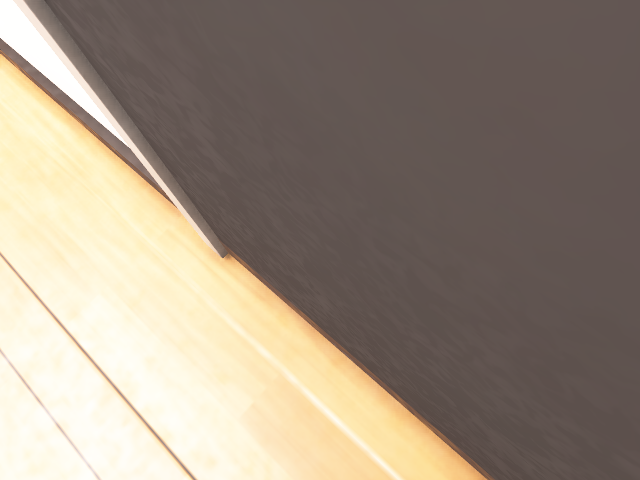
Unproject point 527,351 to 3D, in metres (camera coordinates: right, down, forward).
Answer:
(0.136, 0.073, 0.371)

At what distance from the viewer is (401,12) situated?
8.02 inches

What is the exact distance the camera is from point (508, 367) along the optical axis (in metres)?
0.426

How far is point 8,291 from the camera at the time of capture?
132.2 cm

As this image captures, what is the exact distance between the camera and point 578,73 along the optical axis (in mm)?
166

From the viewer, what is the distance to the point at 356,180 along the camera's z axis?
361 mm

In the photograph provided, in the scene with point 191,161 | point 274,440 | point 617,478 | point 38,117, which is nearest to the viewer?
point 617,478

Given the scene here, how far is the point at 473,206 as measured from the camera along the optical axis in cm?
27.5

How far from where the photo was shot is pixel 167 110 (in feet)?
1.999

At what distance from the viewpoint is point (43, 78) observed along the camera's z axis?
149.7 cm

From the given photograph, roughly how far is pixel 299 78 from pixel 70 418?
109.2cm

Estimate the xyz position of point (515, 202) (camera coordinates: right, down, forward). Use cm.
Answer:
(8.4, -1.6, 24.5)

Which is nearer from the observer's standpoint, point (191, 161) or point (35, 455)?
point (191, 161)

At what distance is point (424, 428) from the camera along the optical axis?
41.30 inches

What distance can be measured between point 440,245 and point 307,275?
42.3 cm

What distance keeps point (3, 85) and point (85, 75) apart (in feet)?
3.585

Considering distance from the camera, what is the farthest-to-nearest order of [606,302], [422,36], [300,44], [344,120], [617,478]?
[617,478], [344,120], [300,44], [606,302], [422,36]

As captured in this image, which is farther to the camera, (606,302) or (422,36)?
(606,302)

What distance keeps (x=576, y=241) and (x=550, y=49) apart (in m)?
0.095

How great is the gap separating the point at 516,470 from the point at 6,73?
65.97 inches

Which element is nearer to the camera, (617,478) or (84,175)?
(617,478)

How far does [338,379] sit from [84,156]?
2.894 ft

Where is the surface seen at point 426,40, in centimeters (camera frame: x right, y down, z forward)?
(3.9, -7.2, 20.5)
